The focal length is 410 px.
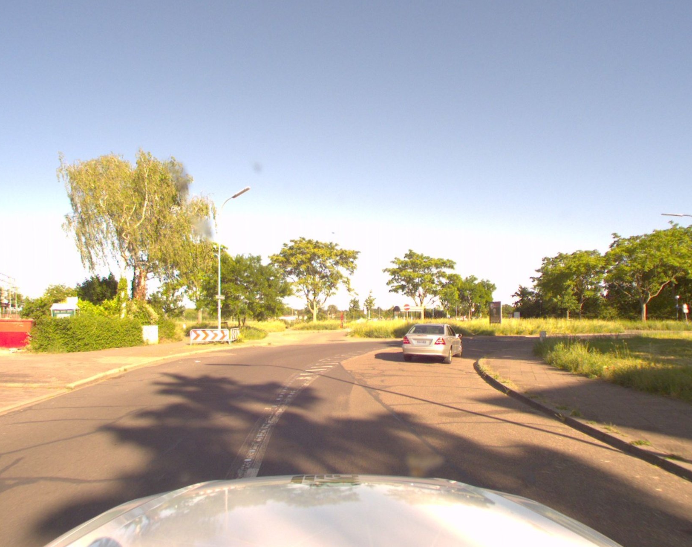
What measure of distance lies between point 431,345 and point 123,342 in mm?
15806

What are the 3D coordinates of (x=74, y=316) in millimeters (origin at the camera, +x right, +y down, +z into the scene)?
(-12988, 2014, 18784)

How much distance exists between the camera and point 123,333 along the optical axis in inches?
813

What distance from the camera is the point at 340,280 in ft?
180

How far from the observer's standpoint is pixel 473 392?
872 centimetres

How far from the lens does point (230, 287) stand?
29.2 m

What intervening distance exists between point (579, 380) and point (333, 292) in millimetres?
44956

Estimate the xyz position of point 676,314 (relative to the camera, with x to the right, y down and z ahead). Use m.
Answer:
(41.82, 5.41, 55.36)

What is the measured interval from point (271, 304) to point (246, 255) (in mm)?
5018

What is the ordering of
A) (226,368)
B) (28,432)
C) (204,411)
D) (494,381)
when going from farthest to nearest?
(226,368)
(494,381)
(204,411)
(28,432)

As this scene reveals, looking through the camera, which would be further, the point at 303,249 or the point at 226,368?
the point at 303,249

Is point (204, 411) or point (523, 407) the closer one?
point (204, 411)

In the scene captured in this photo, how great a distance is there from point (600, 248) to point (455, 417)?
234 feet

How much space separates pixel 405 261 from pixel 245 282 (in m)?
36.4

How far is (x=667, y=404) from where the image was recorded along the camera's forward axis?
23.3ft

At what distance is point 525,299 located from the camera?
239 ft

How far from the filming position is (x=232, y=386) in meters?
9.07

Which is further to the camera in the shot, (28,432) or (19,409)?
(19,409)

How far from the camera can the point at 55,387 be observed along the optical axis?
9.52 m

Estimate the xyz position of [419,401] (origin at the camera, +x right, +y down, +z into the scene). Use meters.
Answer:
(1.35, 2.36, 7.64)

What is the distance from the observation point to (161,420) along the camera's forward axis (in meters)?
6.01

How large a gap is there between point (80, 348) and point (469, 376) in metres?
16.8

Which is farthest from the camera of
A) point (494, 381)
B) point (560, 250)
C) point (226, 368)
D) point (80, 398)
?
point (560, 250)
